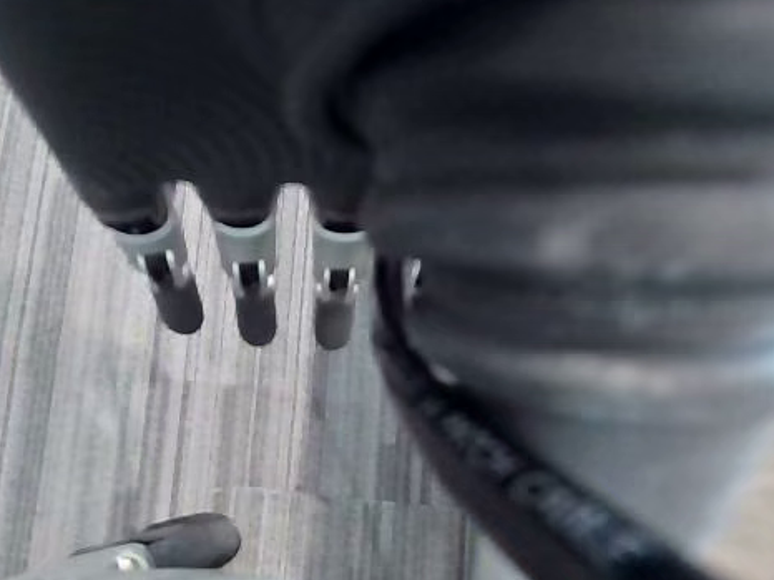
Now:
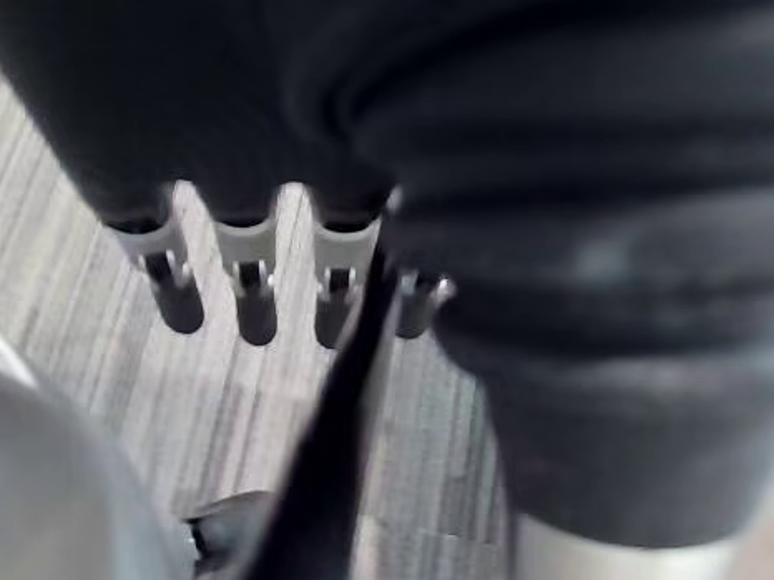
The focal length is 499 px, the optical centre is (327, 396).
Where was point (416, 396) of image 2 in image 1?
[345, 371]
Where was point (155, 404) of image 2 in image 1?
[76, 410]
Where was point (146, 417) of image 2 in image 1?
[69, 425]
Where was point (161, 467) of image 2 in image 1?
[93, 475]
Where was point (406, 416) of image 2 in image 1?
[337, 392]
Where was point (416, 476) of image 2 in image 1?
[351, 449]
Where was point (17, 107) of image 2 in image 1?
out of view
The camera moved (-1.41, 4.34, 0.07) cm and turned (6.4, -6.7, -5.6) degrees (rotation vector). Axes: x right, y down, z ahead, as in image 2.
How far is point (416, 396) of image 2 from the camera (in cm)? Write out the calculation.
Same point in image 1: (345, 371)
Lens distortion: small
Corrected for the turn = (345, 371) rotated by (-6.4, 6.7, 5.6) degrees = (404, 432)
Shift in y = 432 - 396 = 36 px
Pixels from centre = 432 - 396 = 36 px
Depth = (focal length × move down - pixels from centre × move ahead) / shift = (499 × 4.34 - 36 × 0.07) / 36 = (2165.66 - 2.52) / 36 = 2163.14 / 36 = 60.1 cm
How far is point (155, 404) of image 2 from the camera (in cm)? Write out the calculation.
Same point in image 1: (76, 410)
Lens distortion: small
Corrected for the turn = (76, 410) rotated by (-6.4, 6.7, 5.6) degrees = (141, 443)
Shift in y = 443 - 404 = 39 px
Pixels from centre = 443 - 396 = 47 px
Depth = (focal length × move down - pixels from centre × move ahead) / shift = (499 × 4.34 - 47 × 0.07) / 39 = (2165.66 - 3.29) / 39 = 2162.37 / 39 = 55.4 cm
